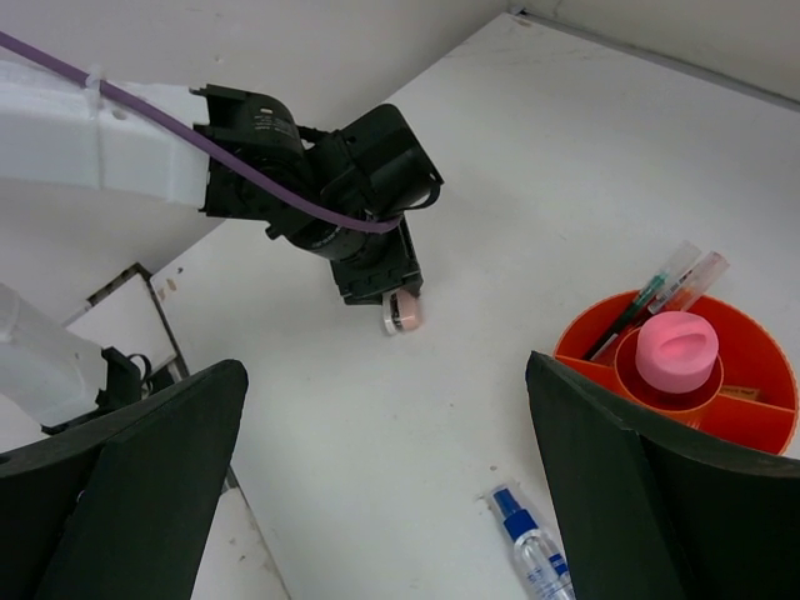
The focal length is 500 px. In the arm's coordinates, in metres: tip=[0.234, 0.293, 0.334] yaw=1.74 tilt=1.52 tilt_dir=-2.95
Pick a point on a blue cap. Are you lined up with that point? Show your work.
Blue cap: pixel (518, 521)
Where the gripper would land if lowered vertically: (513, 546)
Offset right in the picture ≈ 0.006 m
Offset up in the picture ≈ 0.016 m
Picture right, in the arm's axes = (cos(yaw), sin(yaw)) = (cos(1.74), sin(1.74)) = (-0.168, 0.986)
Picture up, in the arm's axes = (-sin(yaw), cos(yaw)) = (-0.986, -0.168)
Move = offset right × picture right + offset up × picture up = 0.006 × (-0.168, 0.986) + 0.016 × (-0.986, -0.168) = (-0.017, 0.003) m
Target = tip + move = (0.234, 0.293) + (-0.017, 0.003) = (0.217, 0.296) m
Distance to move = √((-0.017)² + 0.003²) = 0.017 m
Lined up (within 0.02 m)? 0.017 < 0.02, so yes
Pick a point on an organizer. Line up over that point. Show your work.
Organizer: pixel (751, 361)
Where the gripper would land if lowered vertically: (513, 546)
Offset right in the picture ≈ 0.185 m
Offset up in the picture ≈ 0.095 m
Picture right, in the arm's axes = (cos(yaw), sin(yaw)) = (cos(1.74), sin(1.74)) = (-0.168, 0.986)
Picture up, in the arm's axes = (-sin(yaw), cos(yaw)) = (-0.986, -0.168)
Move = offset right × picture right + offset up × picture up = 0.185 × (-0.168, 0.986) + 0.095 × (-0.986, -0.168) = (-0.125, 0.166) m
Target = tip + move = (0.234, 0.293) + (-0.125, 0.166) = (0.109, 0.459) m
Distance to move = √((-0.125)² + 0.166²) = 0.208 m
Lined up before moving (within 0.02 m)? 0.208 ≥ 0.02, so no
